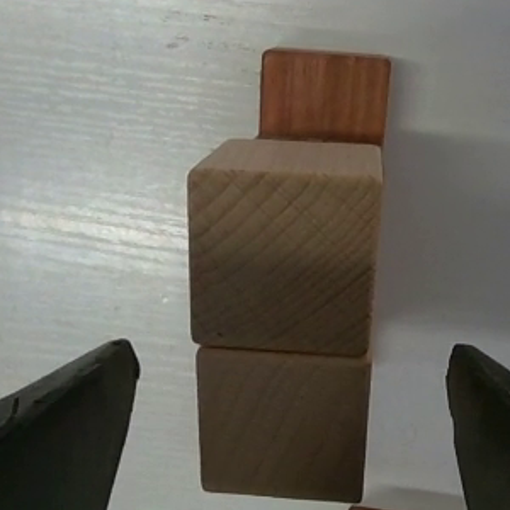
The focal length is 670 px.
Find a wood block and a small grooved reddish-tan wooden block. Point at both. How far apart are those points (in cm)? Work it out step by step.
Wood block: at (286, 213), depth ≈ 10.3 cm
Small grooved reddish-tan wooden block: at (320, 94), depth ≈ 15.5 cm
Offset across the image ≈ 3.3 cm
Depth offset = 15.5 - 10.3 = 5.2 cm
Total distance = √(offset across the image² + depth offset²) = √(3.3² + 5.2²) = 6.2 cm
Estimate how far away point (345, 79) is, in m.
0.153
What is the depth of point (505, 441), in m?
0.106
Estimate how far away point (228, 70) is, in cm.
16.8
